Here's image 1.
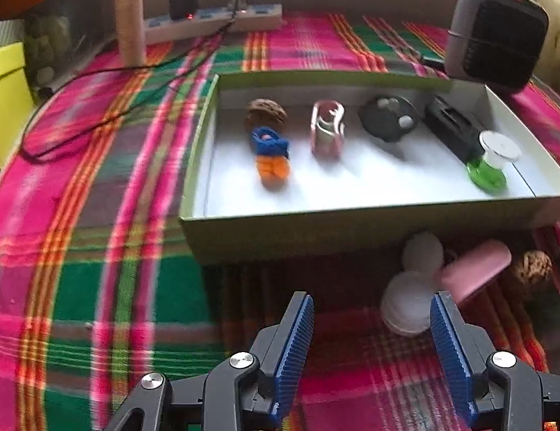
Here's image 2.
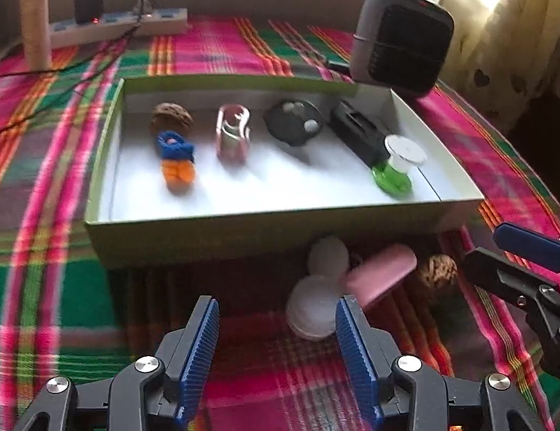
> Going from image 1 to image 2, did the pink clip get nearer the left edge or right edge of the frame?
Left edge
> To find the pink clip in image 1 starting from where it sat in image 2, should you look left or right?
Right
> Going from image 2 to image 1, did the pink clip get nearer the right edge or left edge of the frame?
Right edge
